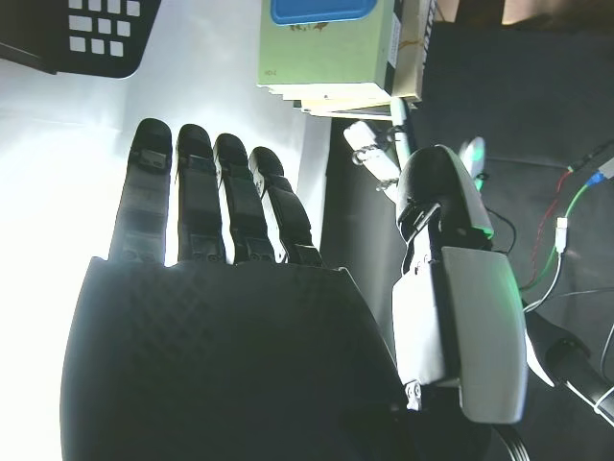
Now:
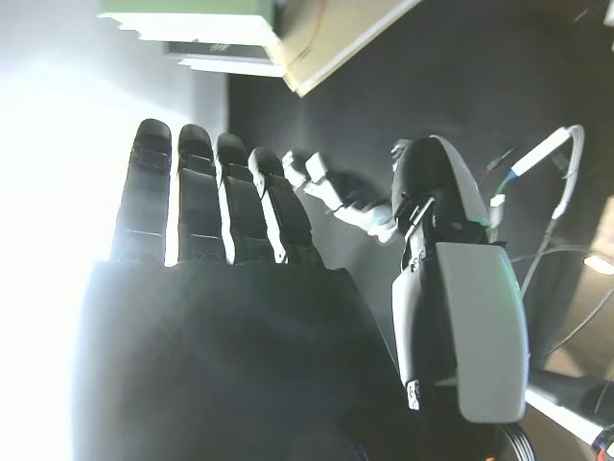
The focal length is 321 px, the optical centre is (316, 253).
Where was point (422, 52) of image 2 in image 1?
[521, 90]
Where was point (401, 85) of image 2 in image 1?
[497, 122]
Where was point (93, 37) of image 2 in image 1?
[241, 94]
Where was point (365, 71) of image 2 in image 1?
[461, 109]
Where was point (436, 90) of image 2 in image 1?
[534, 126]
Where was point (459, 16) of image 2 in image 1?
[562, 55]
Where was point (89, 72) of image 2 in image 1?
[236, 119]
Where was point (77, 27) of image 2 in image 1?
[232, 87]
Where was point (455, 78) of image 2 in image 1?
[556, 114]
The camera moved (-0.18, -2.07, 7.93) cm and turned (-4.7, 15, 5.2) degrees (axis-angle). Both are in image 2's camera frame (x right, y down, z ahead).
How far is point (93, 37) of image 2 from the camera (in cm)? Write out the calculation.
Same point in image 1: (241, 94)
Lens distortion: too large to triangulate
Estimated depth: about 44.3 cm
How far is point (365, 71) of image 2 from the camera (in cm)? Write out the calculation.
Same point in image 1: (461, 109)
Lens distortion: small
Corrected for the turn = (461, 109) rotated by (4.7, -15, -5.2) degrees = (359, 80)
Shift in y = 80 - 71 = 9 px, too small to triangulate
Estimated depth: about 78.7 cm
